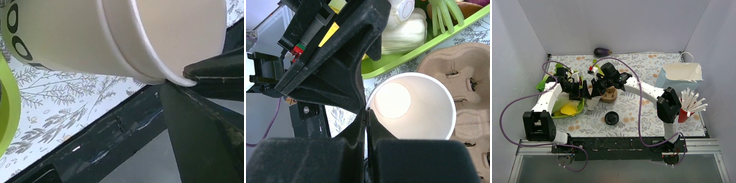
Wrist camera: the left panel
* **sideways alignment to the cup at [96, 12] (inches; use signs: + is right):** 0.3
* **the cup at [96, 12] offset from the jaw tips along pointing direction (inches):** 0.2
